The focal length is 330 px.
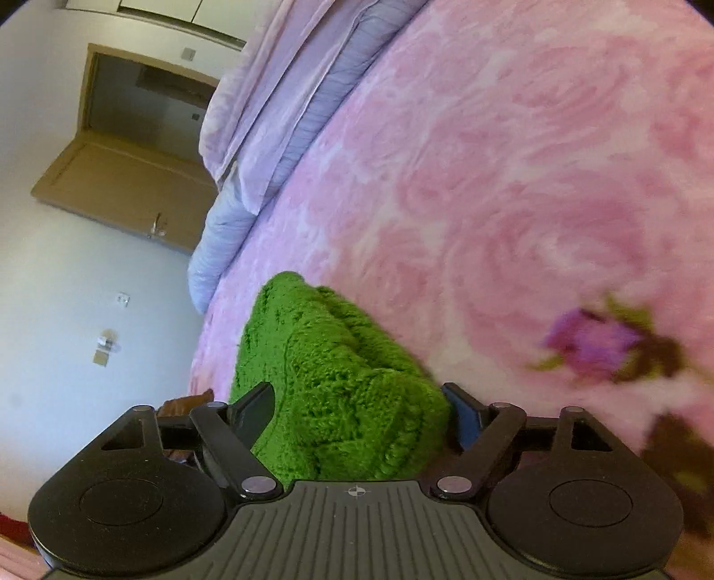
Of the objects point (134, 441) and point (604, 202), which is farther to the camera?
point (604, 202)

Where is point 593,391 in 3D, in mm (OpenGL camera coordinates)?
(93, -34, -95)

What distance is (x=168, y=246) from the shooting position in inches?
81.71

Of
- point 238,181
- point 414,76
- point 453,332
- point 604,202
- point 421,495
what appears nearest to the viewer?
point 421,495

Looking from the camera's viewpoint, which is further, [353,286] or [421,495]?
[353,286]

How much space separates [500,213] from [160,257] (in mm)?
2321

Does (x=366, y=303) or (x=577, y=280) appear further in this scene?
(x=366, y=303)

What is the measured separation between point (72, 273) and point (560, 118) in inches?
93.38

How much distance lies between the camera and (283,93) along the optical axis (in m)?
0.566

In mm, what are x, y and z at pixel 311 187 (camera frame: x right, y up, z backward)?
(-61, 197, -545)

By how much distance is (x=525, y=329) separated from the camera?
0.134m

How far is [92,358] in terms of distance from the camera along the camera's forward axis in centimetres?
145.6

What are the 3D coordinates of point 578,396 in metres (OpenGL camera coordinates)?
(0.088, -0.037, -0.099)

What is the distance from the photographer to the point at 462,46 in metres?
0.267

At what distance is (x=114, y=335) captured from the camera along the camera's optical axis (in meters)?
1.604

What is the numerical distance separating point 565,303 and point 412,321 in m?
0.104

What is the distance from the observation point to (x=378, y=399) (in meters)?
0.123

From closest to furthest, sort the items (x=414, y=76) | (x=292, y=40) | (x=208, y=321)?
1. (x=414, y=76)
2. (x=292, y=40)
3. (x=208, y=321)

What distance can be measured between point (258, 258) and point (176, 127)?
333.0 cm

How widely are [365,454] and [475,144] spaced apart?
8.51 inches

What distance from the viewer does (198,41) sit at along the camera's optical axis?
1482 mm

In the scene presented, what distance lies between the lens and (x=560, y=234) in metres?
0.131

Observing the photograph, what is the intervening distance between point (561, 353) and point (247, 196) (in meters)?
0.768
